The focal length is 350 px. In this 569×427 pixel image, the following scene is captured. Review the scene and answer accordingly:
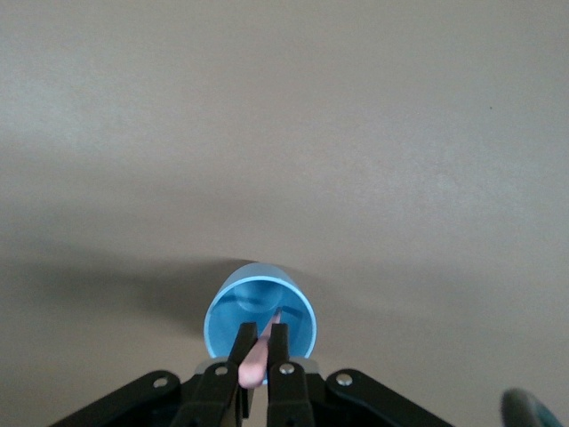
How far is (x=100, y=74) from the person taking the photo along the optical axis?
12.43 inches

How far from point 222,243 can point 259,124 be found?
12.0cm

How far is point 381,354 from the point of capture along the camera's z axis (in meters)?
0.36

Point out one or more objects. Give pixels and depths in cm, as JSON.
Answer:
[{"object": "chopstick", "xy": [260, 356], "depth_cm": 13.2}]

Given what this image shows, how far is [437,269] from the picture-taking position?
360 millimetres

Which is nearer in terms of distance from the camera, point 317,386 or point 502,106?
point 317,386

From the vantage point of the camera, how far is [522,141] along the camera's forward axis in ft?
1.17

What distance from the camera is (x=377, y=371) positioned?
363 millimetres

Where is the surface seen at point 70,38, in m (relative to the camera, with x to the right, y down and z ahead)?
(-0.197, -0.161, 0.311)

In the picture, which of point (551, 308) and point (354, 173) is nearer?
point (354, 173)

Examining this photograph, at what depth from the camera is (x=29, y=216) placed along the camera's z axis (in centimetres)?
32.0

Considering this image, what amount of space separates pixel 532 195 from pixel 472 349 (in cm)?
17.7

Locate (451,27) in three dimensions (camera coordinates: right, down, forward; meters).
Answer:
(0.165, -0.188, 0.341)

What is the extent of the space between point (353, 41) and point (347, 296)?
25.4cm

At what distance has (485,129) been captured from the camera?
0.35 metres

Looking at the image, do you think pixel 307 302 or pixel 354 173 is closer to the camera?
pixel 307 302

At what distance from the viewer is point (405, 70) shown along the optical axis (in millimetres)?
341

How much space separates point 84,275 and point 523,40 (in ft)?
1.63
